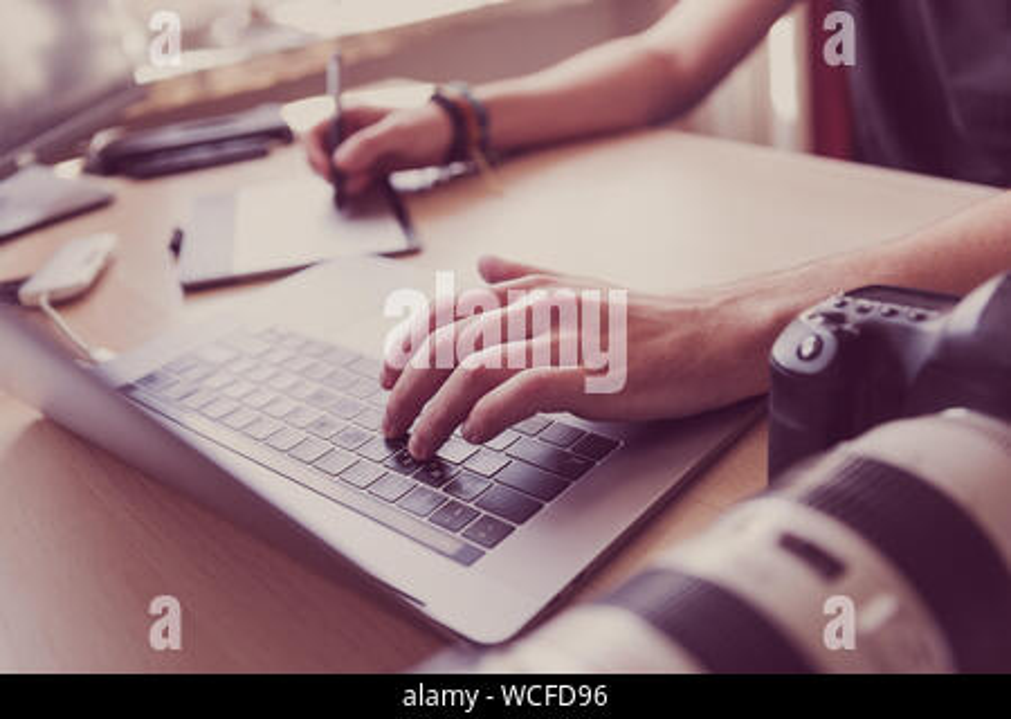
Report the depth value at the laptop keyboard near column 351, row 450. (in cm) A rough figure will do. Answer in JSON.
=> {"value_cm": 74}
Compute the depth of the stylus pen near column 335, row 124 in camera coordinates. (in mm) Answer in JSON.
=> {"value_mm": 1030}
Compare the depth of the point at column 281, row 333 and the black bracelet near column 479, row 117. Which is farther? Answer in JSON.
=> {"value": "black bracelet near column 479, row 117"}
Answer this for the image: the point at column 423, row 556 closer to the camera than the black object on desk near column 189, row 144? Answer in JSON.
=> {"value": true}
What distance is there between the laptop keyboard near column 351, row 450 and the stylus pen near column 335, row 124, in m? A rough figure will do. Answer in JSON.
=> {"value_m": 0.36}
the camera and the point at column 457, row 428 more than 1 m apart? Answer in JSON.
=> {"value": false}
